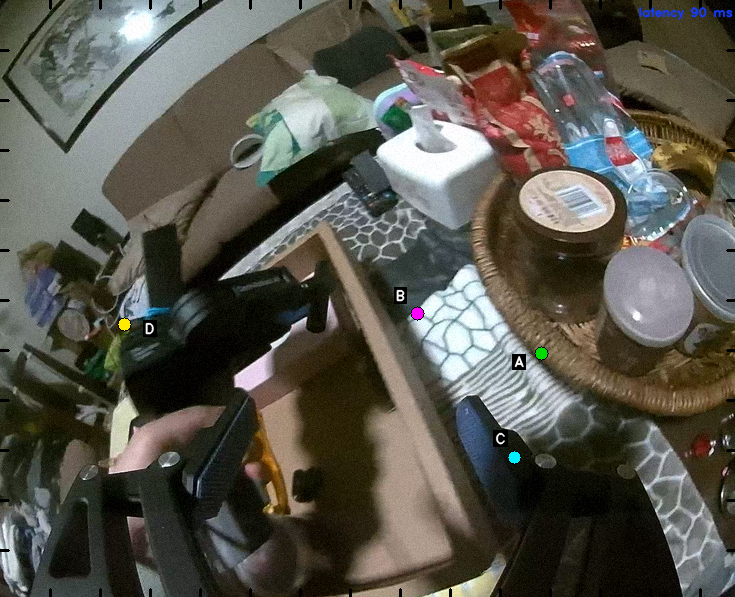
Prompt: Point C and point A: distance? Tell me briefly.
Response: Somewhere around 13.5 centimeters.

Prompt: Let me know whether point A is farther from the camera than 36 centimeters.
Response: no

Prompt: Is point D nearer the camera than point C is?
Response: no

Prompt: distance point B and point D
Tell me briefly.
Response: I get 134.5 centimeters.

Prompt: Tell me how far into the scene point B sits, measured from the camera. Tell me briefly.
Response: It's about 33.9 centimeters away.

